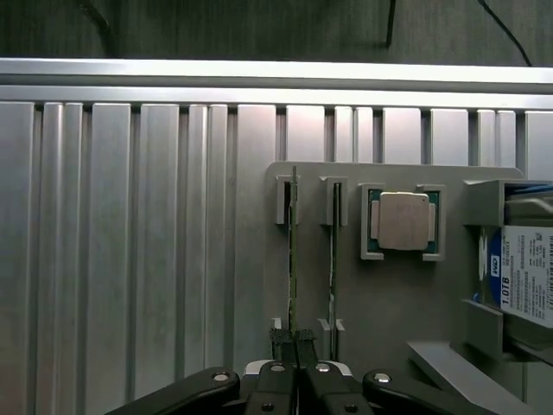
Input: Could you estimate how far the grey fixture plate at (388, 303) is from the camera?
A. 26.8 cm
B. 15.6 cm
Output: A
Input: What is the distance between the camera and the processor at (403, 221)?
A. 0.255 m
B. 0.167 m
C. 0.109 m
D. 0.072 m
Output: A
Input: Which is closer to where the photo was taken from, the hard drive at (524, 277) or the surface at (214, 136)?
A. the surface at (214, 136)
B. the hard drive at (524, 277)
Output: B
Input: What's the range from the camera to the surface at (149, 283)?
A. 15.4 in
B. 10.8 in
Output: B
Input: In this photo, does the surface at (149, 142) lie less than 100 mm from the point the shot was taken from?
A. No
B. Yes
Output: A
